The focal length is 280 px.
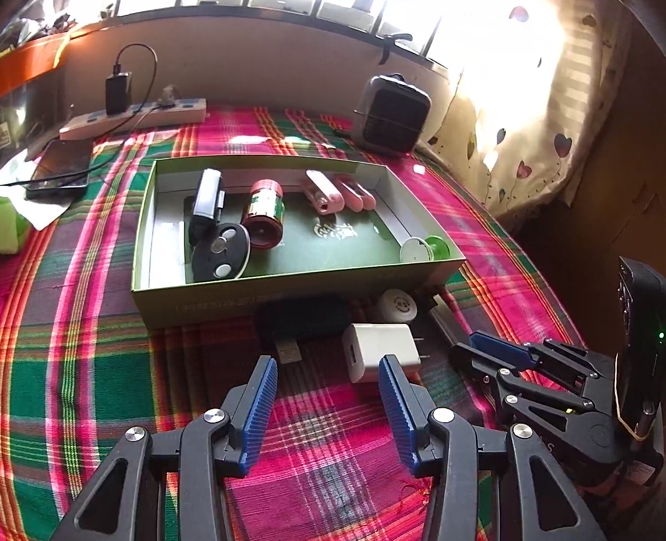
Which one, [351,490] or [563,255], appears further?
[563,255]

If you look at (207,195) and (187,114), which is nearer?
(207,195)

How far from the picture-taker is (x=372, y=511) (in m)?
0.10

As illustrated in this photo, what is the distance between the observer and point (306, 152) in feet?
1.16

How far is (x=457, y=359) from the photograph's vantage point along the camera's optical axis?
17.4 cm

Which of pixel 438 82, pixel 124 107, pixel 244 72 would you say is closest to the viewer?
pixel 124 107

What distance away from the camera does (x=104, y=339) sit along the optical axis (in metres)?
0.12

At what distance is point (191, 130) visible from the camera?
12.58 inches

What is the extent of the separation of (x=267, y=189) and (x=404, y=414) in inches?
7.03

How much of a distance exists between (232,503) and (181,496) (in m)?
0.07

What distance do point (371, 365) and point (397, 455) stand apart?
0.183 ft

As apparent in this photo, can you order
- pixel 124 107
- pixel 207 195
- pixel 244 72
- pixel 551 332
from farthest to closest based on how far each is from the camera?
pixel 244 72 → pixel 124 107 → pixel 551 332 → pixel 207 195

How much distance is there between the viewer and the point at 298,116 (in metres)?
0.48

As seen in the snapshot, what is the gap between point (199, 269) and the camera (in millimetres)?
158

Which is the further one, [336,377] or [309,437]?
[336,377]

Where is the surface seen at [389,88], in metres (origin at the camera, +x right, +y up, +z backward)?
(0.088, 0.285, -0.356)

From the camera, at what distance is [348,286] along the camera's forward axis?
0.570 ft

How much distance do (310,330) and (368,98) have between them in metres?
0.38

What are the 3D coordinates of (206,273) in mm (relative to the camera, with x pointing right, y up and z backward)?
(-76, -1, -155)

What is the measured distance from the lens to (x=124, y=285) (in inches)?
5.62

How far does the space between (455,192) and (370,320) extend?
0.36 meters

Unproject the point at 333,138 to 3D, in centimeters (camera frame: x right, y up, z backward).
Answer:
(0.2, 22.6, -43.6)

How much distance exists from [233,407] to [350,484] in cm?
8.1
